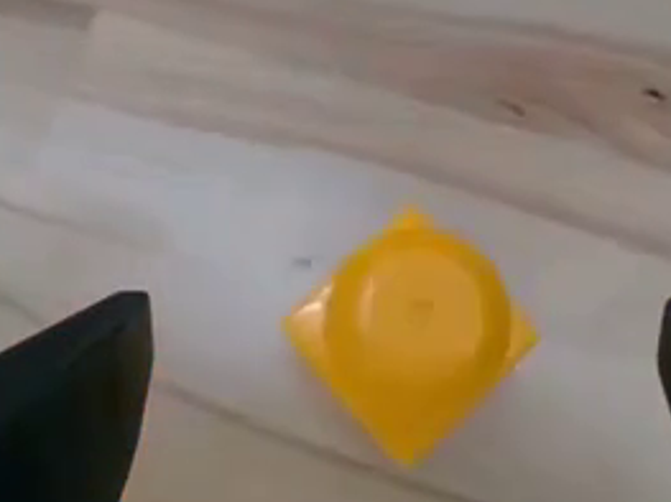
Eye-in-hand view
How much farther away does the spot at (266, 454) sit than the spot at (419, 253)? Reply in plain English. It's 5.0 cm farther away.
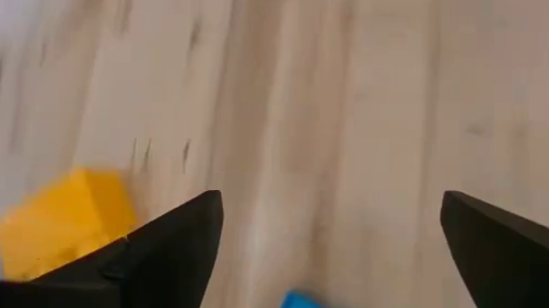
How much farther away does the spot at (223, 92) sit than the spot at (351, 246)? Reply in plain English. It's 3.7 cm farther away.
